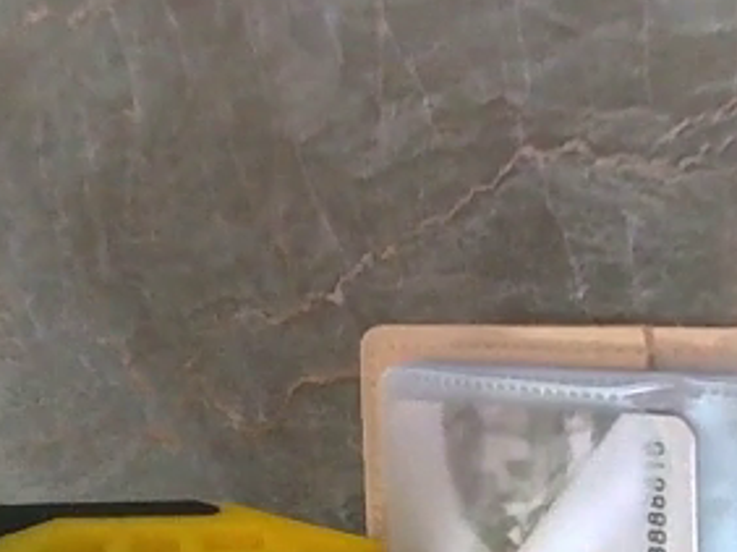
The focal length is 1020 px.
The distance between the lens and the spot at pixel (487, 404) is 15 cm.
Of the credit card at (657, 495) and the spot at pixel (186, 380), the one farther from the camera is the spot at pixel (186, 380).
The range from the camera to the spot at pixel (547, 472) is 14 cm.
